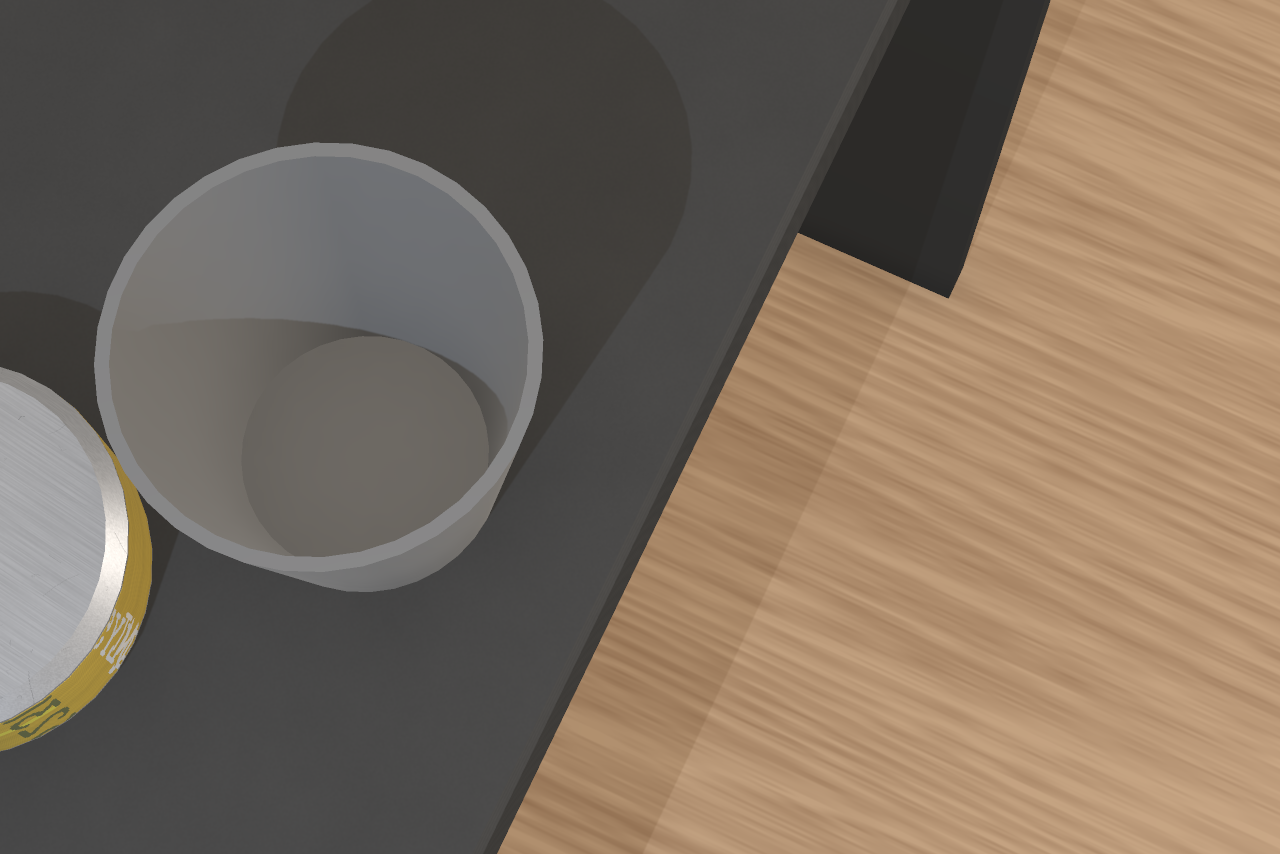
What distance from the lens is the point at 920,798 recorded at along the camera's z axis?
135.5 centimetres

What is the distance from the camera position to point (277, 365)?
593mm

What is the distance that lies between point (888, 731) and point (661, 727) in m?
0.121

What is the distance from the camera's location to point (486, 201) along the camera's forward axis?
2.004 ft

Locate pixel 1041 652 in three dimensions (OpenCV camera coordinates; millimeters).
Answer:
(216, 121, 1376)

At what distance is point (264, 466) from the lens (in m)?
0.590

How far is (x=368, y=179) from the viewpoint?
53.2 cm

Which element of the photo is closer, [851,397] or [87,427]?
[87,427]

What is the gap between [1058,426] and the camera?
140.9 cm

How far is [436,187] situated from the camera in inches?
20.60

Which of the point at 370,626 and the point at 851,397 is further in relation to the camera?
the point at 851,397

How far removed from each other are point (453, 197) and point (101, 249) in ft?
0.411

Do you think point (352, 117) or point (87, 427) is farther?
point (352, 117)

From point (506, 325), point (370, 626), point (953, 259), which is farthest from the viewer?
point (953, 259)

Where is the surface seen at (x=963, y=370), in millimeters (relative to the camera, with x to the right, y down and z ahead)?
(179, -31, 1419)

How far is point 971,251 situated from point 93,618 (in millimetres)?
947

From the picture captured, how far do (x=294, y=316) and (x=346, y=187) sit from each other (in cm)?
5.4

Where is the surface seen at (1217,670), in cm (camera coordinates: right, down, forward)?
(31.0, 13.1, 137.2)

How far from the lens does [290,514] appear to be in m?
0.587

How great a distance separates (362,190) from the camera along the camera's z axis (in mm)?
537

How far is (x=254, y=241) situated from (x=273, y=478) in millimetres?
66

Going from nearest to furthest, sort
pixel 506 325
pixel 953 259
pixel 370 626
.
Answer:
pixel 506 325 < pixel 370 626 < pixel 953 259

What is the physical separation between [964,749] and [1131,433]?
0.655 feet
